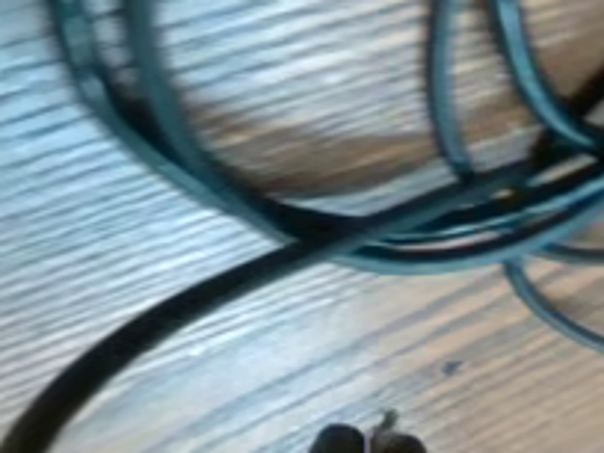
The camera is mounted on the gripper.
Looking through the camera, the spot at pixel (45, 353) is about 163 mm away.
The vector from the spot at pixel (374, 244) to the spot at pixel (45, 353) has a length of 56 mm.
From the spot at pixel (226, 48) to the spot at pixel (202, 395) it is 81 mm.
The actual distance between the spot at pixel (202, 90) and the spot at pixel (137, 193) is close to 20 mm.
